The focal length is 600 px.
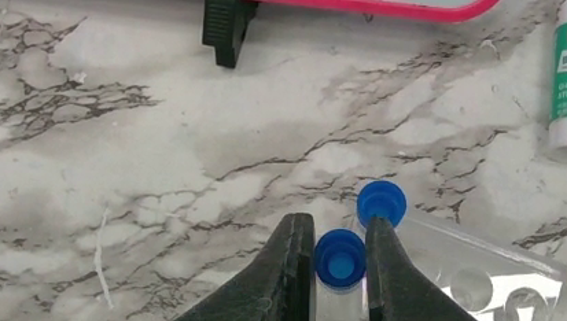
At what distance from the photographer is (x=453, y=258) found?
0.230 meters

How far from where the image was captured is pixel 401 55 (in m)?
0.266

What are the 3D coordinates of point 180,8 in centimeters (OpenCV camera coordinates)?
(-4.7, -7.1, 28.5)

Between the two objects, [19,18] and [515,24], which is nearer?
[515,24]

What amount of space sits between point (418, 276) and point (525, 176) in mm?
159

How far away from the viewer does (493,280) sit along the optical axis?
22.5cm

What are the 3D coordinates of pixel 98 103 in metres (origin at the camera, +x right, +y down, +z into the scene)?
(-0.079, -0.025, 0.271)

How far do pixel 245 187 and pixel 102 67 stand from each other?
8.8 centimetres

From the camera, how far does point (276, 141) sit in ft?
0.839

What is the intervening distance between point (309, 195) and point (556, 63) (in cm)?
12.0

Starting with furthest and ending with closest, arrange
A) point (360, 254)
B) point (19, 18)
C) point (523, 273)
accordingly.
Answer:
1. point (19, 18)
2. point (523, 273)
3. point (360, 254)

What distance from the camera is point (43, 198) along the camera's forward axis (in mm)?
257

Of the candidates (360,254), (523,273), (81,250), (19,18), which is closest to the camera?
(360,254)

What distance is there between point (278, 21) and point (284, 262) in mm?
188

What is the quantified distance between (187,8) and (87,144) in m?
0.077

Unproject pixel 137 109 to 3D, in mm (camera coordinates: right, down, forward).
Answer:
(-62, -22, 268)

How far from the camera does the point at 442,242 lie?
23.3 centimetres

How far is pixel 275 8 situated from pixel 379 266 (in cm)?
19.9

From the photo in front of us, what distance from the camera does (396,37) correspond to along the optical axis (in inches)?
10.61

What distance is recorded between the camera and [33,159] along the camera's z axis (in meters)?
0.263

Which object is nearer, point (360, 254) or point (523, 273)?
point (360, 254)

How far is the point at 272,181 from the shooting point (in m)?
0.249

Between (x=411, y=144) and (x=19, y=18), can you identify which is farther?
(x=19, y=18)
